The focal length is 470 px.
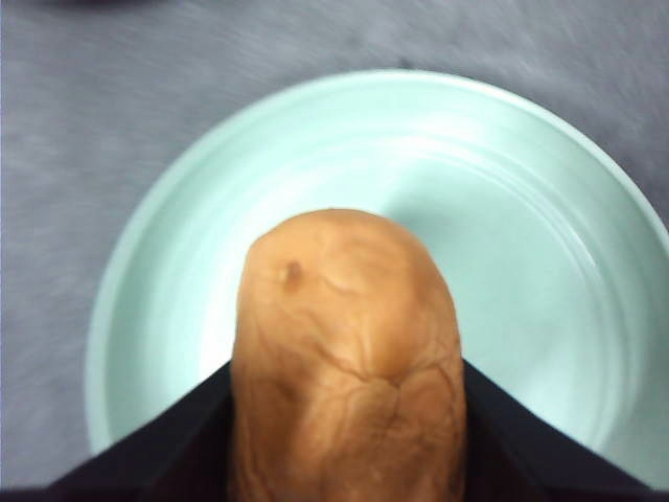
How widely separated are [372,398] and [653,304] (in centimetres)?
12.3

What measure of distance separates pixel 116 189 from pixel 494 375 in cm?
16.9

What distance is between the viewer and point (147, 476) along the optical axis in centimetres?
6.9

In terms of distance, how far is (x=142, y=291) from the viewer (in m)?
0.176

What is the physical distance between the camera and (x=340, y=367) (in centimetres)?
8.2

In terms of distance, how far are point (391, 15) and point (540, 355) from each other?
147 millimetres

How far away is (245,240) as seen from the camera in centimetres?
18.3

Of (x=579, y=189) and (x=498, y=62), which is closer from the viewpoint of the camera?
(x=579, y=189)

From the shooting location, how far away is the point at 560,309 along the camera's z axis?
0.167 metres

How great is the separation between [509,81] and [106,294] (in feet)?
0.566

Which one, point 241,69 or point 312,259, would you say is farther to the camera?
point 241,69

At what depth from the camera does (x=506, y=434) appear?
81 millimetres

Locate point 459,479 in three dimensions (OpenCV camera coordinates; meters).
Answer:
(0.022, 0.043, 0.089)

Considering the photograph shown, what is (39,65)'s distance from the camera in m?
0.214

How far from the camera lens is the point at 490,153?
0.562 ft

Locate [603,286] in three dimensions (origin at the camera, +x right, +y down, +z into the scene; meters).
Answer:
(0.090, 0.013, 0.164)

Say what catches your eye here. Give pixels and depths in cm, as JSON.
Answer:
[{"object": "green plate", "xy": [523, 200], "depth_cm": 17.1}, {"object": "potato", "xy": [350, 335], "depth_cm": 8.4}]

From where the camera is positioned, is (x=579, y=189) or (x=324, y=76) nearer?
(x=579, y=189)
